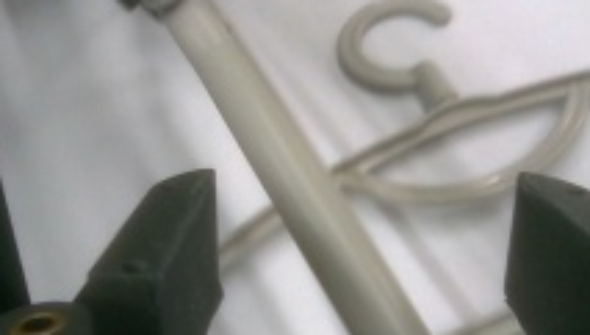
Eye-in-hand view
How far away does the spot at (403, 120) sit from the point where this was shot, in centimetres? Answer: I'd say 28.7 centimetres.
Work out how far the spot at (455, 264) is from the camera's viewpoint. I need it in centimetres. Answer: Around 24.5 centimetres.
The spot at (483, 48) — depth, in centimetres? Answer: Maybe 30.1 centimetres.
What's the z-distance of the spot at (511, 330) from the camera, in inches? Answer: Roughly 8.8 inches from the viewpoint.
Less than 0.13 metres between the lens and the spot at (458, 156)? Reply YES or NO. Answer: NO
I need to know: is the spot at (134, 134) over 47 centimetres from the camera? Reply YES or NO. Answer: NO
